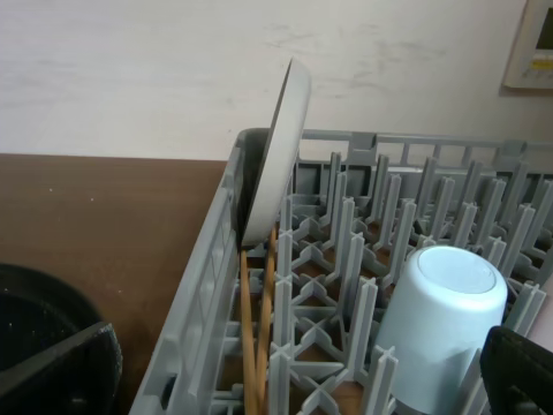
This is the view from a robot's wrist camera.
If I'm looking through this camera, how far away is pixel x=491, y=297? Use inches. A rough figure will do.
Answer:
Roughly 8 in
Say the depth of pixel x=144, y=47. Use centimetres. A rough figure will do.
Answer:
Roughly 55 cm
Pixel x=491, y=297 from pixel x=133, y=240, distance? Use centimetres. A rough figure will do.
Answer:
Roughly 36 cm
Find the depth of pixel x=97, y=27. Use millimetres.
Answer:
Roughly 538 mm
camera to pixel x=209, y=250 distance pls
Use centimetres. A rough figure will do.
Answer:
Roughly 25 cm
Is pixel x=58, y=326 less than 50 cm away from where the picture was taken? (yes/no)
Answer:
Yes
